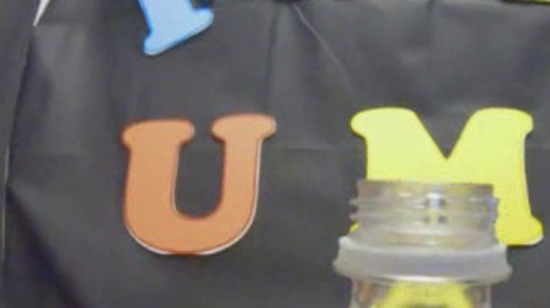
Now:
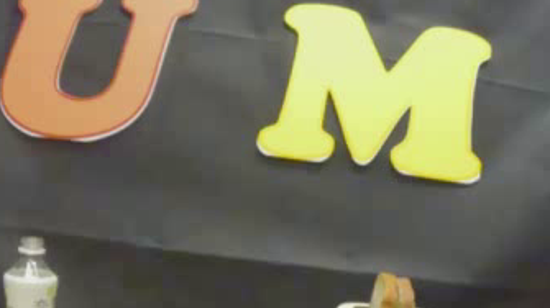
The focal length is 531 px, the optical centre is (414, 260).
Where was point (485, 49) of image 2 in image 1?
[526, 121]
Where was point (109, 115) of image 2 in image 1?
[223, 230]
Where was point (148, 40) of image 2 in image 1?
[242, 162]
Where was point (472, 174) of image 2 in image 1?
[535, 235]
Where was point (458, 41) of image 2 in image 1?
[502, 119]
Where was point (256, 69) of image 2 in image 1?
[337, 175]
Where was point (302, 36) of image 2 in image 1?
[369, 140]
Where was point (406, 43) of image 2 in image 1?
[457, 130]
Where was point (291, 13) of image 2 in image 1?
[355, 121]
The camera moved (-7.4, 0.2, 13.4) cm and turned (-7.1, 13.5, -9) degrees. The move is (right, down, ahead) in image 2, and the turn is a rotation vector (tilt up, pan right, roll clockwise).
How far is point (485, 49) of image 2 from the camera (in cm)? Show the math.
Match in image 1: (526, 121)
Lens distortion: too large to triangulate
Depth: about 80.2 cm
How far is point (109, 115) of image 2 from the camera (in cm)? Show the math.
Match in image 1: (223, 230)
Lens distortion: too large to triangulate
Depth: about 65.5 cm
